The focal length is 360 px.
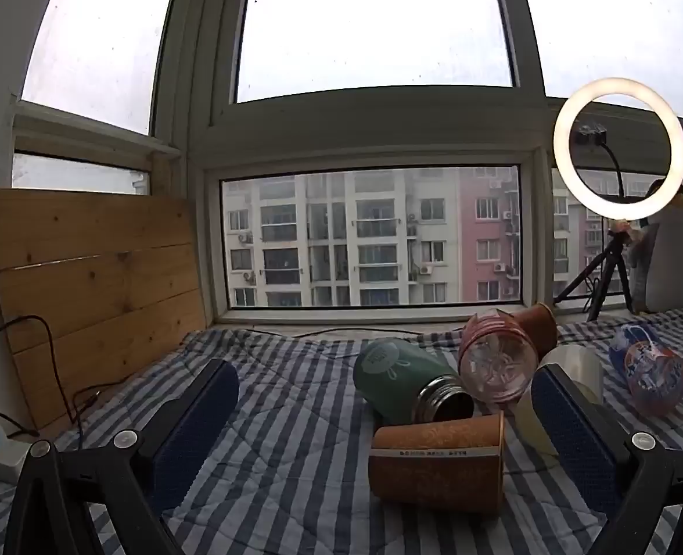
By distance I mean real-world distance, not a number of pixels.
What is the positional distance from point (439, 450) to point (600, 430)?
0.143 metres

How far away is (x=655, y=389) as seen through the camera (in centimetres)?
21.9

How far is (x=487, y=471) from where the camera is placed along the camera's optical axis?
0.167 m

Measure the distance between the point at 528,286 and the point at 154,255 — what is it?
27.42 inches

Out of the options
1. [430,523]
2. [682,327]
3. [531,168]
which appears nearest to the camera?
[430,523]

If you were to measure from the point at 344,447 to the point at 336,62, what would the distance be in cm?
66.6

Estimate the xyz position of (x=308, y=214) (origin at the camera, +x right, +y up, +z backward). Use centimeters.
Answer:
(-6.8, 12.7, -71.8)

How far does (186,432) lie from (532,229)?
681 millimetres

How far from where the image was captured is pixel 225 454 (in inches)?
10.75

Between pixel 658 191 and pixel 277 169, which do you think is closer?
pixel 658 191

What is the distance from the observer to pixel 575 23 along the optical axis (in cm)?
53.0

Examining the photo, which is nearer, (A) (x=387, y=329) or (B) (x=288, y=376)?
(B) (x=288, y=376)

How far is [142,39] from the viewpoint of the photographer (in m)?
0.530

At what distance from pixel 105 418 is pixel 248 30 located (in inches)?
30.34

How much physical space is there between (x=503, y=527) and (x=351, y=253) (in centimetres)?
59.5

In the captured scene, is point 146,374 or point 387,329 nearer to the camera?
point 146,374

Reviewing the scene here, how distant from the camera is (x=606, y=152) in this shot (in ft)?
1.623

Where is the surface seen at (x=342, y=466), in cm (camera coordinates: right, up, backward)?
(-0.3, -15.1, -26.0)

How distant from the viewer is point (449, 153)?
2.007 feet

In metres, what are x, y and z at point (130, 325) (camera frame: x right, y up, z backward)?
(-0.326, -0.076, -0.479)

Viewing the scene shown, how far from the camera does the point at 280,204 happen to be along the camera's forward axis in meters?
0.724

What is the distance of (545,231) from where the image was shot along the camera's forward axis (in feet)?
1.949

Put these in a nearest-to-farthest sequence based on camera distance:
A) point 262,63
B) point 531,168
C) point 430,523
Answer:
point 430,523 → point 531,168 → point 262,63
